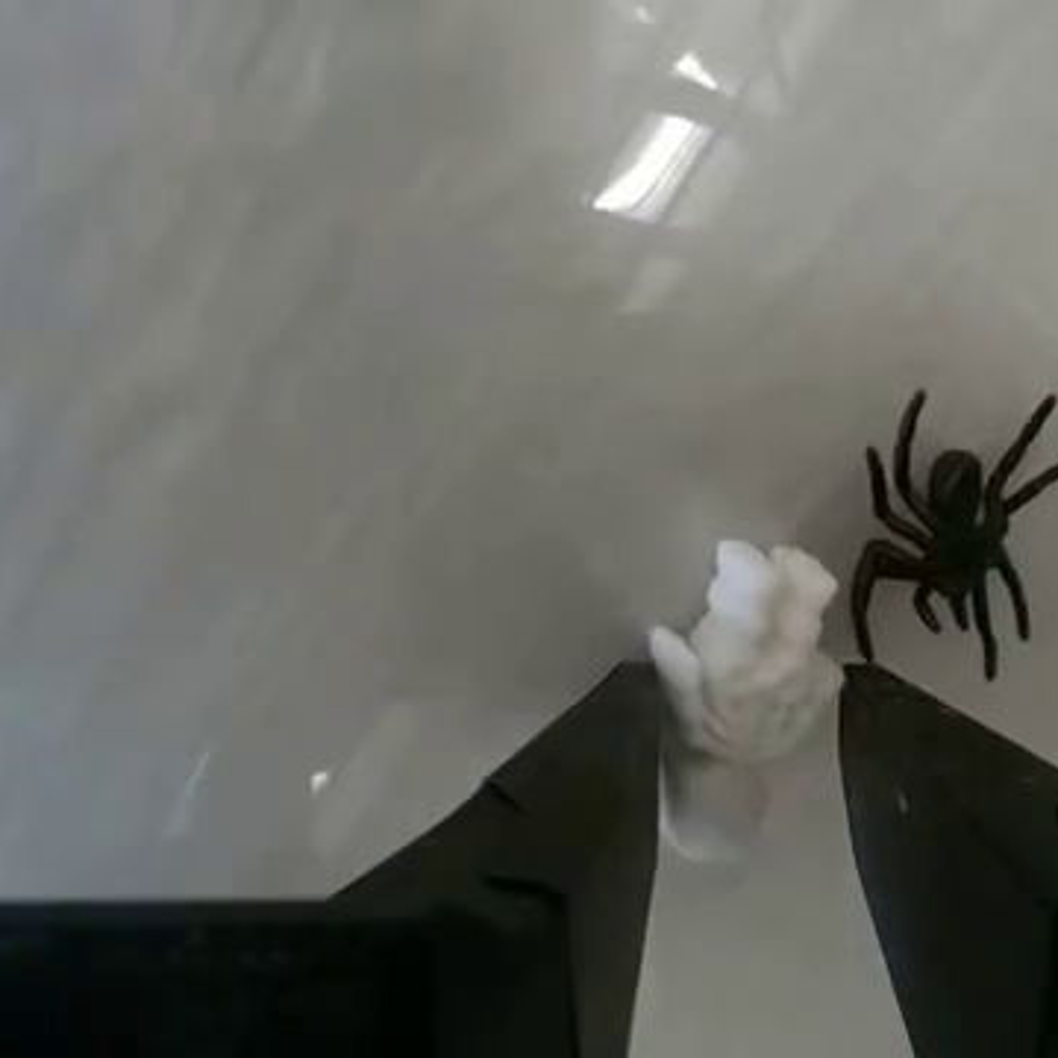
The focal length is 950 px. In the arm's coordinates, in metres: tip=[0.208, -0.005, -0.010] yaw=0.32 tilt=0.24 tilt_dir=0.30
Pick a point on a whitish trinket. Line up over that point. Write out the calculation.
Whitish trinket: at (745, 662)
Spot straight below the gripper: (751, 703)
Error right in the picture ≈ -0.003 m
Error up in the picture ≈ 0.009 m
Picture right, in the arm's axes = (cos(yaw), sin(yaw)) = (cos(0.32), sin(0.32)) = (0.949, 0.315)
Picture up, in the arm's axes = (-sin(yaw), cos(yaw)) = (-0.315, 0.949)
Move = error right × picture right + error up × picture up = -0.003 × (0.949, 0.315) + 0.009 × (-0.315, 0.949) = (-0.006, 0.008) m
Target = tip + move = (0.208, -0.005) + (-0.006, 0.008) = (0.202, 0.003) m
Distance to move = √((-0.006)² + 0.008²) = 0.010 m
Lined up to begin with (within 0.02 m)? 0.010 < 0.02, so yes
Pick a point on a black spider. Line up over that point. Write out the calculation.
Black spider: at (959, 524)
Spot straight below the gripper: (751, 703)
Error right in the picture ≈ 0.024 m
Error up in the picture ≈ 0.021 m
Picture right, in the arm's axes = (cos(yaw), sin(yaw)) = (cos(0.32), sin(0.32)) = (0.949, 0.315)
Picture up, in the arm's axes = (-sin(yaw), cos(yaw)) = (-0.315, 0.949)
Move = error right × picture right + error up × picture up = 0.024 × (0.949, 0.315) + 0.021 × (-0.315, 0.949) = (0.016, 0.027) m
Target = tip + move = (0.208, -0.005) + (0.016, 0.027) = (0.224, 0.022) m
Distance to move = √(0.016² + 0.027²) = 0.031 m
Lined up to begin with (within 0.02 m)? 0.031 ≥ 0.02, so no
